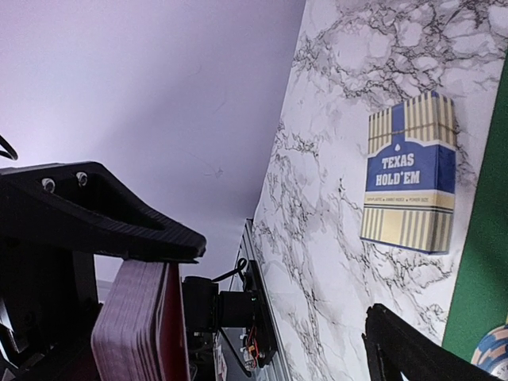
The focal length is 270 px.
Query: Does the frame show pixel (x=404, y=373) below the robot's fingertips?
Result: yes
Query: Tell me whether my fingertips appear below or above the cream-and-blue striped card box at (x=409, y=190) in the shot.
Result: below
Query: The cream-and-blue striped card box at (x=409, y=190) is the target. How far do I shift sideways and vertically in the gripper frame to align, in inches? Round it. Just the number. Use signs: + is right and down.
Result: 4, -1
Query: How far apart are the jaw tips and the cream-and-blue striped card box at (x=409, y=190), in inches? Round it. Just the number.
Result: 4
